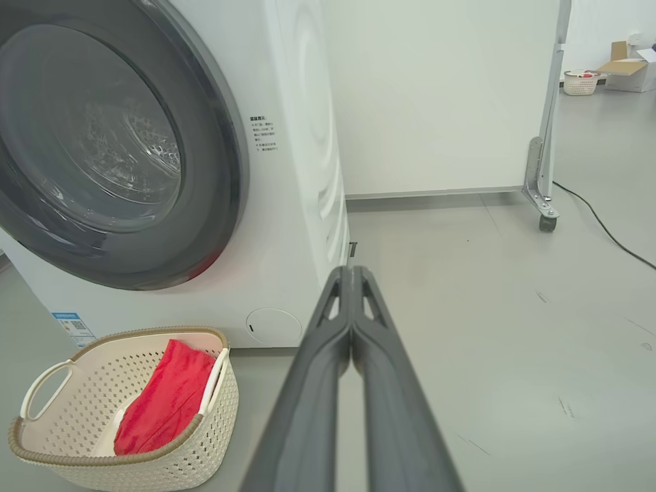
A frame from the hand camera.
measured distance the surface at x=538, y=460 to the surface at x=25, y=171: 901 mm
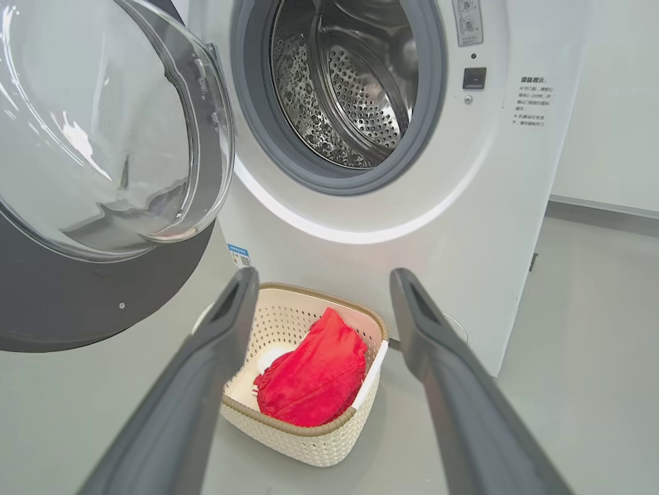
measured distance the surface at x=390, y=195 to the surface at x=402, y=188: 23 mm
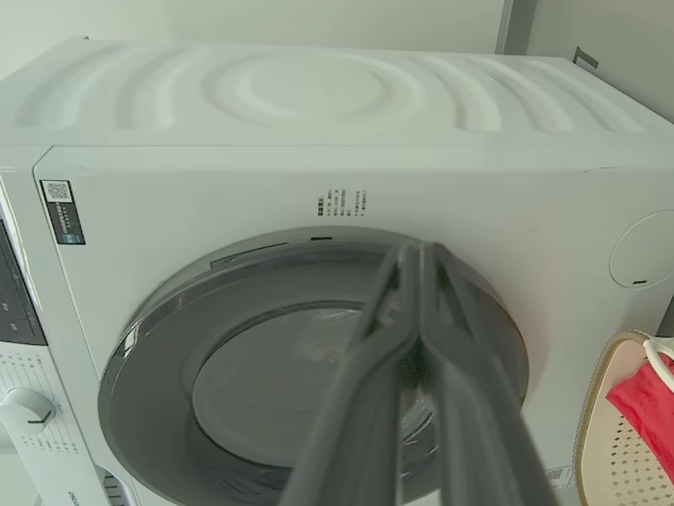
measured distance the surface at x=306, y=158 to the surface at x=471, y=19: 687 mm
